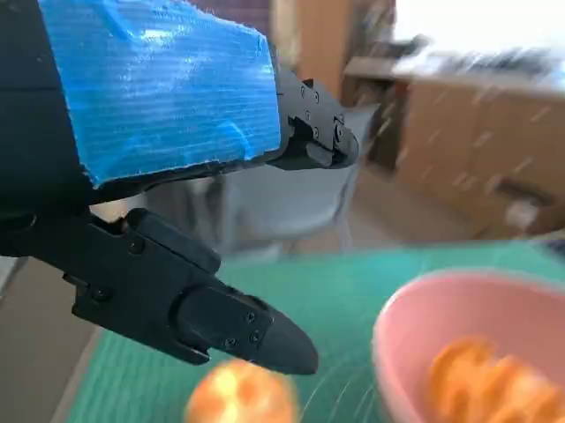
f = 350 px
Where along the depth axis is the bowl located at 458,336, counting from the camera?
(A) 94 mm
(B) 473 mm
(C) 161 mm
(D) 276 mm
=> D
closer to camera: the surface at 545,295 or the surface at 358,331?
(A) the surface at 358,331
(B) the surface at 545,295
=> B
Depth-wise, the surface at 195,376 or the surface at 281,300: which comes first?
(A) the surface at 281,300
(B) the surface at 195,376
=> B
The surface at 109,376 is how far from the camera?
(A) 277 mm
(B) 162 mm
=> A
Based on this photo, what's the distance between the surface at 109,376 and the bowl located at 458,336?
(A) 283 mm
(B) 88 mm
(C) 157 mm
(D) 49 mm
=> A
Distance from the surface at 358,331 to the surface at 545,295?
(A) 34 mm
(B) 73 mm
(C) 155 mm
=> C
I need the actual distance from the surface at 195,376 to the surface at 281,300, not the on-screen one.
(A) 208 mm
(B) 357 mm
(C) 122 mm
(D) 611 mm
=> C
